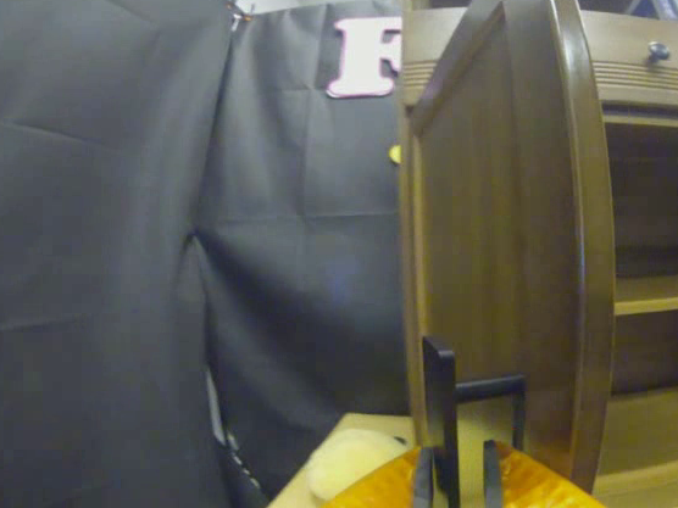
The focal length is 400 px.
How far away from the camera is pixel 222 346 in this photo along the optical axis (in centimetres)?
79.7

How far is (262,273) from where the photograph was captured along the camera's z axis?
2.513ft

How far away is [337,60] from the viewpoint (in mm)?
731

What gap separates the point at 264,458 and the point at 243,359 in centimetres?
29.1

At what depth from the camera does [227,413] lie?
2.658ft

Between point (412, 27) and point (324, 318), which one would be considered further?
point (324, 318)

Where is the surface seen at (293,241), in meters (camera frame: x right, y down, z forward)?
(-0.090, -0.026, 0.751)

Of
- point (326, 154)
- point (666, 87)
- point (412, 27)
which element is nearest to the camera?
point (666, 87)

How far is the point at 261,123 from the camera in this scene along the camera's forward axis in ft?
2.498

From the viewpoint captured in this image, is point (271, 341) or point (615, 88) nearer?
point (615, 88)

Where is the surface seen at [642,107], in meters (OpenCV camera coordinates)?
(0.266, -0.159, 0.254)

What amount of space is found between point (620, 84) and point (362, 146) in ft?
1.674

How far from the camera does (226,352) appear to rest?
79.7 centimetres

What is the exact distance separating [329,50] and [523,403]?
2.723 feet

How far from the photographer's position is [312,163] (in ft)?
2.426

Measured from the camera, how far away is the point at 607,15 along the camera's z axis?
253mm

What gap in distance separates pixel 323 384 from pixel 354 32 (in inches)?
32.96

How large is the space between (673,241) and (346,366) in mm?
676

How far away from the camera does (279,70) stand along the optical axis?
2.469ft

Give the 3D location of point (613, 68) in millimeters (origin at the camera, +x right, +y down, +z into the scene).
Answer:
(237, -200, 253)

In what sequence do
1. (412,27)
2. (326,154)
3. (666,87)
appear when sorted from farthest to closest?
(326,154), (412,27), (666,87)

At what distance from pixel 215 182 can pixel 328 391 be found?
535 millimetres

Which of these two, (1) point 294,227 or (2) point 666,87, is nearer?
(2) point 666,87
